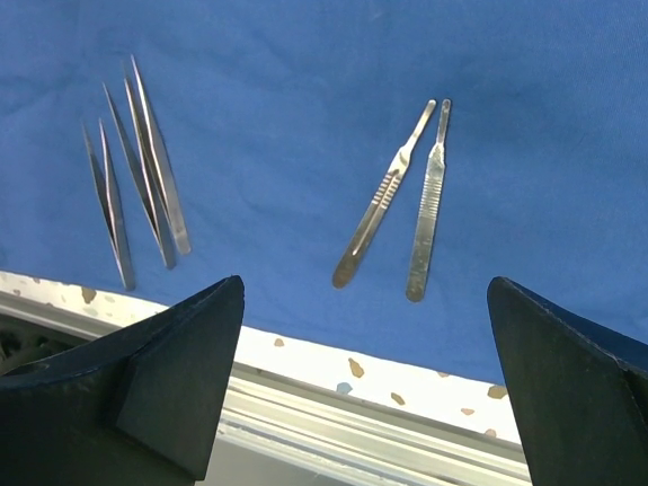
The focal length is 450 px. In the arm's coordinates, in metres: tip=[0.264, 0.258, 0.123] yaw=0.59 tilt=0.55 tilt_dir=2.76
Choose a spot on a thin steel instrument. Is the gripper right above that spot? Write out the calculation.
Thin steel instrument: pixel (346, 267)
Spot straight below the gripper: (430, 190)
Error right in the image ≈ -0.051 m
Error up in the image ≈ -0.058 m
Image right, in the arm's axes = (cos(yaw), sin(yaw)) = (cos(0.59), sin(0.59)) = (0.831, 0.556)
Image up, in the arm's axes = (-sin(yaw), cos(yaw)) = (-0.556, 0.831)
Move = error right × image right + error up × image up = -0.051 × (0.831, 0.556) + (-0.058) × (-0.556, 0.831) = (-0.010, -0.077) m
Goal = tip + move = (0.264, 0.258) + (-0.010, -0.077) = (0.254, 0.181) m
Length of the move = √((-0.010)² + (-0.077)²) = 0.078 m
Lined up (within 0.02 m)? 0.078 ≥ 0.02, so no
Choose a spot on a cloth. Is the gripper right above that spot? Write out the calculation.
Cloth: pixel (291, 70)
Spot straight below the gripper: (430, 190)
Error right in the image ≈ -0.077 m
Error up in the image ≈ 0.060 m
Image right, in the arm's axes = (cos(yaw), sin(yaw)) = (cos(0.59), sin(0.59)) = (0.831, 0.556)
Image up, in the arm's axes = (-sin(yaw), cos(yaw)) = (-0.556, 0.831)
Move = error right × image right + error up × image up = -0.077 × (0.831, 0.556) + 0.060 × (-0.556, 0.831) = (-0.097, 0.007) m
Goal = tip + move = (0.264, 0.258) + (-0.097, 0.007) = (0.167, 0.265) m
Length of the move = √((-0.097)² + 0.007²) = 0.097 m
Lined up (within 0.02 m)? 0.097 ≥ 0.02, so no
